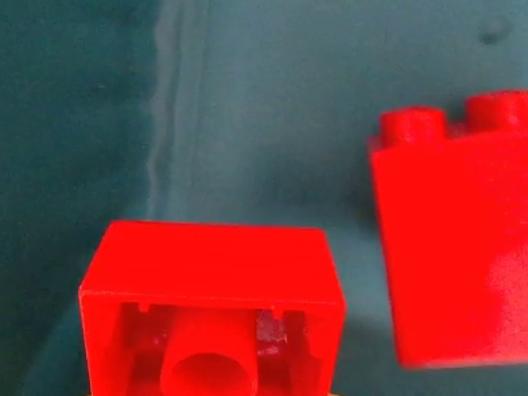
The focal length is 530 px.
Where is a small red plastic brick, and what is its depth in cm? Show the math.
Location: (210, 313)
Edge pixels: (90, 387), (330, 387)
Span in pixels = 330 - 90 = 240 px
Actual span ≈ 3.2 cm
Distance = focal length × actual span / span in pixels = 530 × 3.2 / 240 = 7.1 cm
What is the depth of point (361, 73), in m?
0.112
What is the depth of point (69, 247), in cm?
10.2
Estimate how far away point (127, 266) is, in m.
0.072
